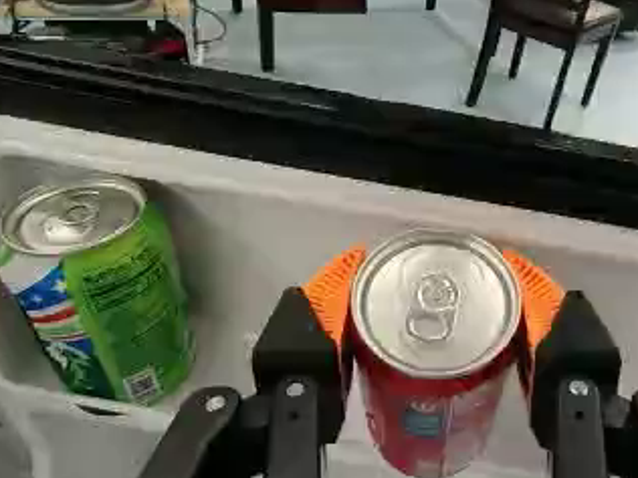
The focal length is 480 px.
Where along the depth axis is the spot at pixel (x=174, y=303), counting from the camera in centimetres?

Approximately 27 centimeters.

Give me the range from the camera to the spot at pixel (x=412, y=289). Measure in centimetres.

Estimated at 16 centimeters.

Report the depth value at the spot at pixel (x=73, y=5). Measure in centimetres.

Maybe 143 centimeters.

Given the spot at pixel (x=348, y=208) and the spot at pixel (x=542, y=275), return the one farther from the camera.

The spot at pixel (x=348, y=208) is deeper.

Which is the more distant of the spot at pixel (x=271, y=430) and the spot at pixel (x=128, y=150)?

The spot at pixel (x=128, y=150) is the more distant one.

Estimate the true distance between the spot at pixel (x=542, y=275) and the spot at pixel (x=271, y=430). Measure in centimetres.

Estimated: 11 centimeters.

